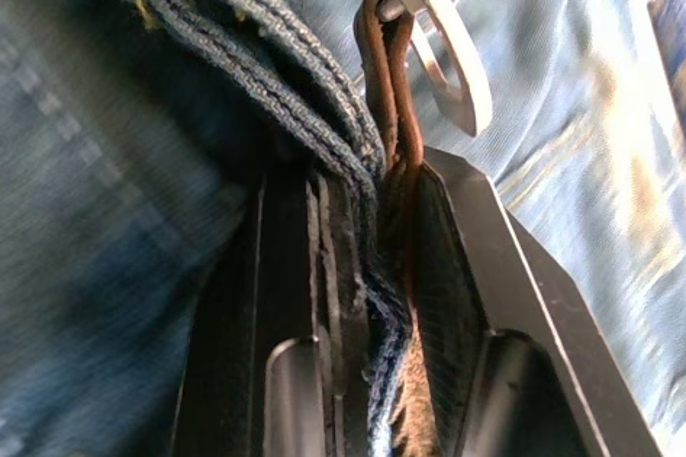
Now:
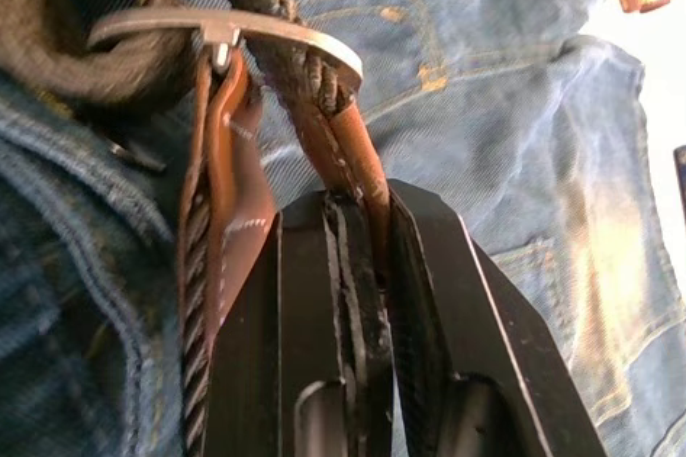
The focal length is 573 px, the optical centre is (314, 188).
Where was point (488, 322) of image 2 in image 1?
on the gripper
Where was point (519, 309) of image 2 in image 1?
on the gripper
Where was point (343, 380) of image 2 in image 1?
on the gripper
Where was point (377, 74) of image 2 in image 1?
out of view
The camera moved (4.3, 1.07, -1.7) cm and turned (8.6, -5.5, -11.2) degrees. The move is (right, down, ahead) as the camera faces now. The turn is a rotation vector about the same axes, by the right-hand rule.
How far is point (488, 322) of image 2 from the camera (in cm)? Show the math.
Same point in image 1: it moves with the camera, so can't triangulate
Depth ≈ 6.4 cm
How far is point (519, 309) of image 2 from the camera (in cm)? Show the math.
Same point in image 1: it moves with the camera, so can't triangulate
Depth ≈ 6.7 cm
